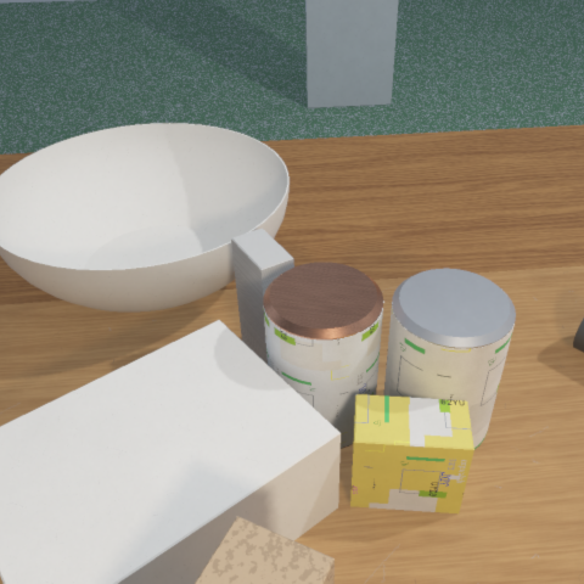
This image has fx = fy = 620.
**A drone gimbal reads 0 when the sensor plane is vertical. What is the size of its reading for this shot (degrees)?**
38

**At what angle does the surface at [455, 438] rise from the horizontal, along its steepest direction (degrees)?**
0

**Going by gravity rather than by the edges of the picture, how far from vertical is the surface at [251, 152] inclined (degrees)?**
10

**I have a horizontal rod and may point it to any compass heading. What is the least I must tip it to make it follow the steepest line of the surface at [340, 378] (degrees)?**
90

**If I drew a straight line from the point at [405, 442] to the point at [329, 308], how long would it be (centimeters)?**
8.8

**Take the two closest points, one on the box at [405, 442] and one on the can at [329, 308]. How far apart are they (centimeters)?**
0.8

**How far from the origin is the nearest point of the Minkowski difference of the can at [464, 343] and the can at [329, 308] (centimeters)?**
0.5

